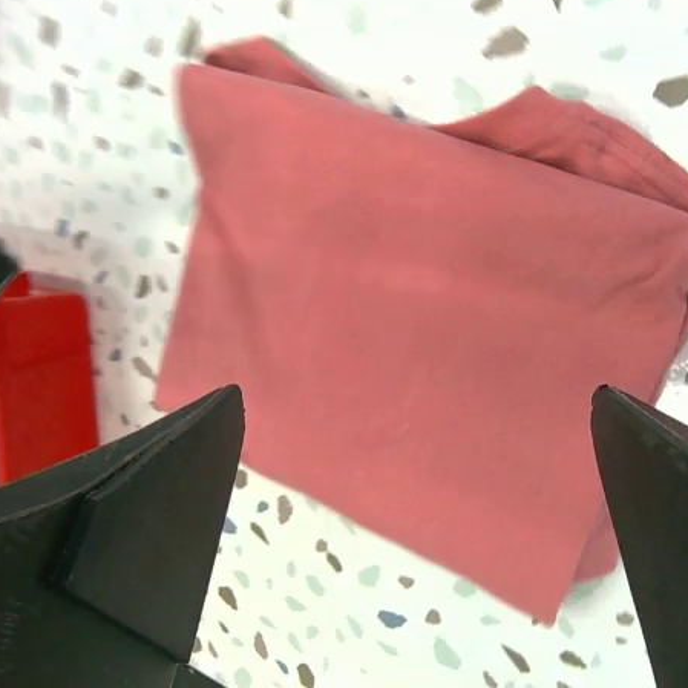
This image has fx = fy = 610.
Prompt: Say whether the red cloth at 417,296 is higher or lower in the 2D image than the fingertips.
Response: higher

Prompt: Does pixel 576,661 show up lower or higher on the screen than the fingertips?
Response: lower

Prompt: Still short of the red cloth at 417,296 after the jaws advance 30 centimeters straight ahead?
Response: no

